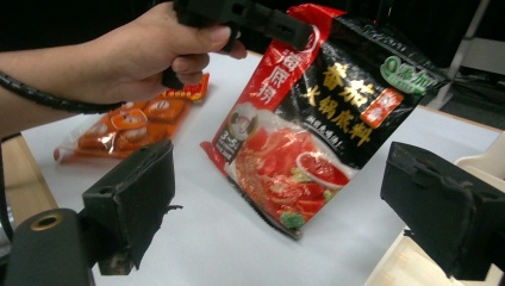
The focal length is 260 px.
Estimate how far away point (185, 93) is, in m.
0.496
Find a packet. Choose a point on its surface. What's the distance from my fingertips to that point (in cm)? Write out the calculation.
Where the fingertips would meet: at (272, 157), depth ~ 11.2 cm
Packet: at (330, 95), depth ~ 23.2 cm
Forward = object depth - fingertip depth = 23.2 - 11.2 = 12.0 cm
Right of the fingertips ~ 6.2 cm
Down from the fingertips ~ -4.8 cm
Distance = sqrt(forward**2 + right**2 + down**2) = sqrt(12.0**2 + 6.2**2 + (-4.8)**2) = 14.3 cm
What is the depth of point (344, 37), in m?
0.225
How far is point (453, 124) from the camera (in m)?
0.396
